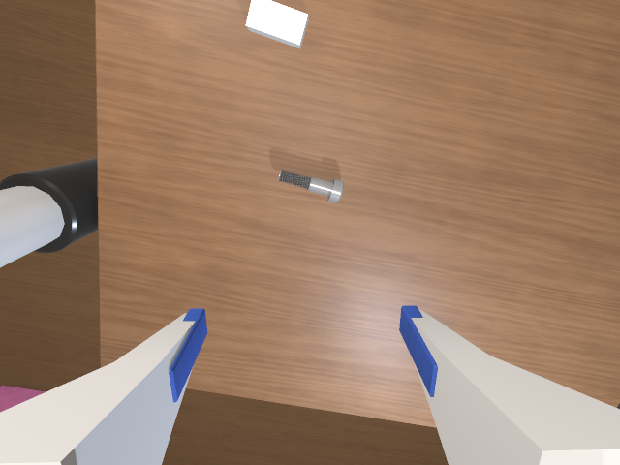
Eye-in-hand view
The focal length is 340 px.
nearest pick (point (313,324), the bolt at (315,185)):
The bolt at (315,185)
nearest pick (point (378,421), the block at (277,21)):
The block at (277,21)
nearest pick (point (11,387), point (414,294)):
Point (414,294)
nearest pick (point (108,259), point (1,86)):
Point (108,259)
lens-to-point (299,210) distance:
38.1 centimetres
